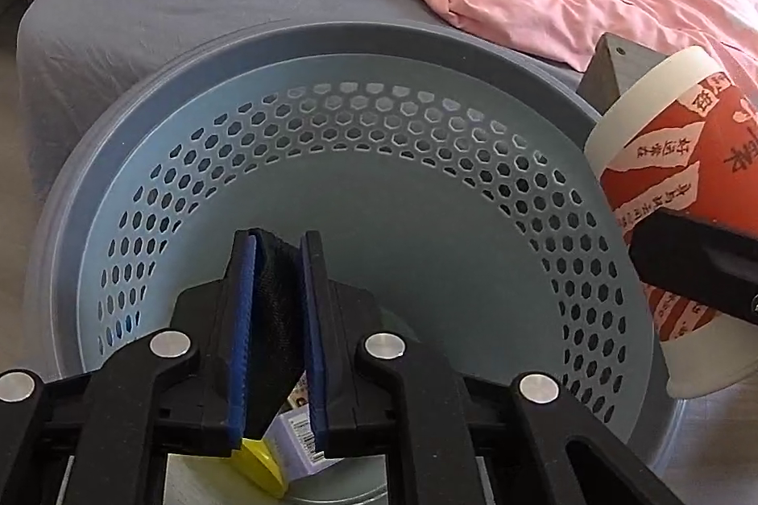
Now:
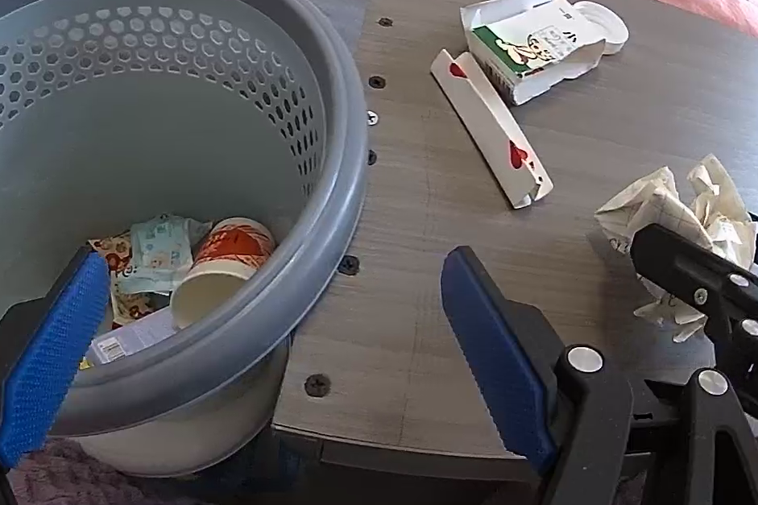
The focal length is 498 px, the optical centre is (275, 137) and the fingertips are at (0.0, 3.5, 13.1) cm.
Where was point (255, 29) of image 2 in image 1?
[516, 122]
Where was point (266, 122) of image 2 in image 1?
[495, 212]
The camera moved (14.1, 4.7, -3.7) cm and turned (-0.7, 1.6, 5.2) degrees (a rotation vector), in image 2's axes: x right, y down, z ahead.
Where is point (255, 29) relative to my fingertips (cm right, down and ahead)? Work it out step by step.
Same point in image 1: (516, 122)
Lens distortion: too large to triangulate
Depth by eye ≈ 27.2 cm
Right of the camera = (x - centre x) · depth / focal length = (255 - 275) · 27.2 / 498 = -1.1 cm
Down from the camera = (y - centre y) · depth / focal length = (29 - 137) · 27.2 / 498 = -5.9 cm
Offset = (right, down, depth) - fingertips = (-1.1, -5.9, 27.2) - (0.0, 3.5, 13.1) = (-1.1, -9.4, 14.1) cm
Would closing now pinch that exact spot? no
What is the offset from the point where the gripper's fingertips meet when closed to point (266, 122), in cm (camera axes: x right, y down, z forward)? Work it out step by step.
Same point in image 1: (495, 212)
Lens distortion: too large to triangulate
Depth by eye ≈ 30.9 cm
Right of the camera = (x - centre x) · depth / focal length = (266 - 275) · 30.9 / 498 = -0.6 cm
Down from the camera = (y - centre y) · depth / focal length = (122 - 137) · 30.9 / 498 = -0.9 cm
Offset = (right, down, depth) - fingertips = (-0.6, -0.9, 30.9) - (0.0, 3.5, 13.1) = (-0.6, -4.4, 17.8) cm
Would closing now pinch that exact spot? no
